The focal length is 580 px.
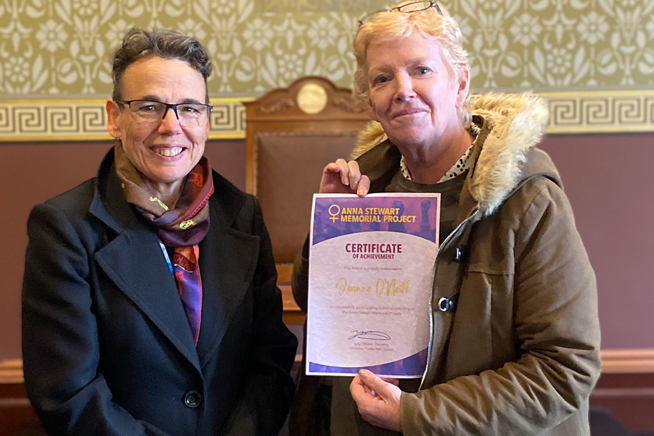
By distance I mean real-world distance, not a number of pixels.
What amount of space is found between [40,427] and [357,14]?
7.29 ft

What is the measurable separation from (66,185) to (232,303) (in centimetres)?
177

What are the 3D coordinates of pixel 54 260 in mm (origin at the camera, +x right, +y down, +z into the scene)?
(-492, 77, 1062)

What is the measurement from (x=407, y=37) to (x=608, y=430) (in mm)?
1991

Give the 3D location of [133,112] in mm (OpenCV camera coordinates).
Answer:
(-382, -209, 1157)

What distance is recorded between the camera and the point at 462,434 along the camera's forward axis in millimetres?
1013

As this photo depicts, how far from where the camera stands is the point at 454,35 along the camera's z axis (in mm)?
1158

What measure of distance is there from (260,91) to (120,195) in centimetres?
152

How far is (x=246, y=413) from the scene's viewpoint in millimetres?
1204

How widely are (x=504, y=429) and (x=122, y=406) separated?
72cm

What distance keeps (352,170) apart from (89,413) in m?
0.69

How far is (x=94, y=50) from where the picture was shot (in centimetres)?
259

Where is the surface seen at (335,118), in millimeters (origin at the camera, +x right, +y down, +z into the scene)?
(37, -420, 2451)

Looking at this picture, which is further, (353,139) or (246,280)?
(353,139)

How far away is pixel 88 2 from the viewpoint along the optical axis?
8.40 feet

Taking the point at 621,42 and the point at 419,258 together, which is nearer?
the point at 419,258

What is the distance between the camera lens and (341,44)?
8.48ft

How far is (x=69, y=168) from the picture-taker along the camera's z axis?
104 inches

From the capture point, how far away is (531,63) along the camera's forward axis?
2566mm

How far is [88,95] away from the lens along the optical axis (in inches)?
103
